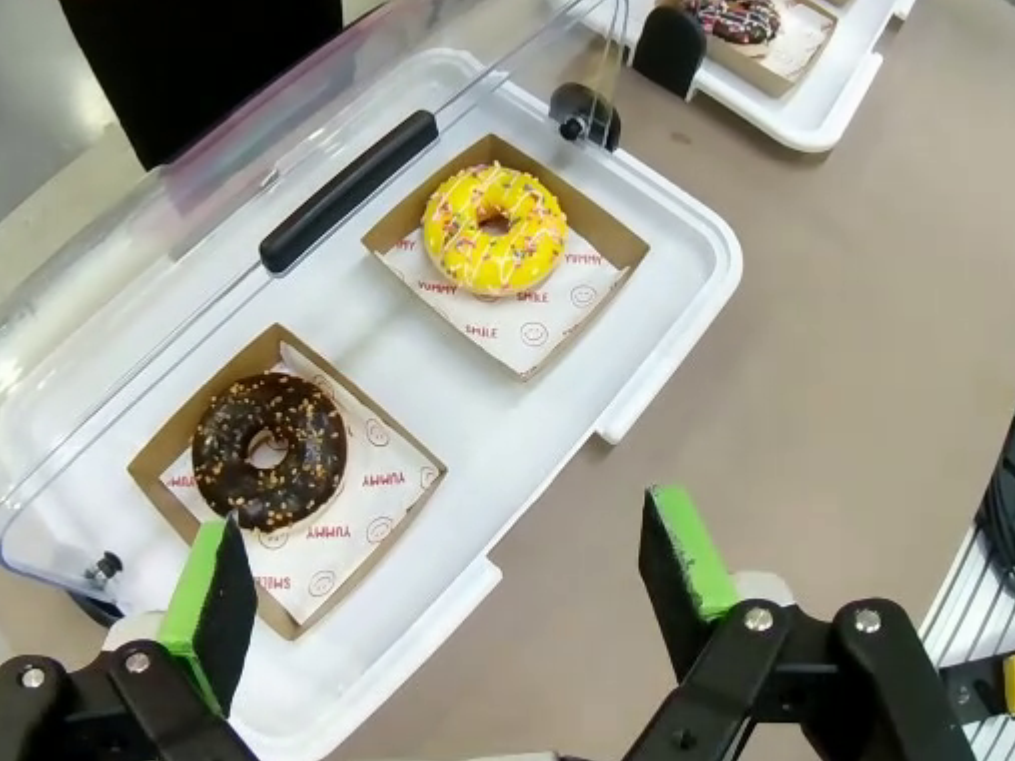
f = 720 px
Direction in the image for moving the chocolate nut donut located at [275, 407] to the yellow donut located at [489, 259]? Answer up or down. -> Up
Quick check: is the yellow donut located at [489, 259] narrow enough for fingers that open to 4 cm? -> No
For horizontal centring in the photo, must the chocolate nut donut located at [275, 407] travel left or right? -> Right
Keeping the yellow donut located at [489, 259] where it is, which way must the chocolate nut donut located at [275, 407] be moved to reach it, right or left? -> Right
